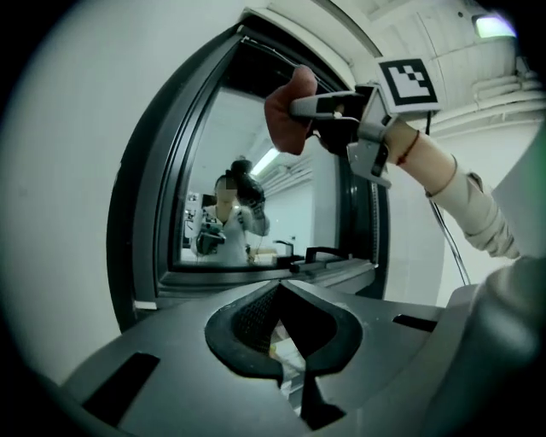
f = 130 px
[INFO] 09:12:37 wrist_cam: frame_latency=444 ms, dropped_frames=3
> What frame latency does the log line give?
444 ms
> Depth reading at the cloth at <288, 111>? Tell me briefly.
Roughly 15 cm.
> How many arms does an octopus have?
Eight arms
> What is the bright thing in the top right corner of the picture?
It is a light on the ceiling.
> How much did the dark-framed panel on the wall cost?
I can't tell its price from the photo.
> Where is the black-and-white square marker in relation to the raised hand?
The marker is to the right of the hand, mounted on the device around it.
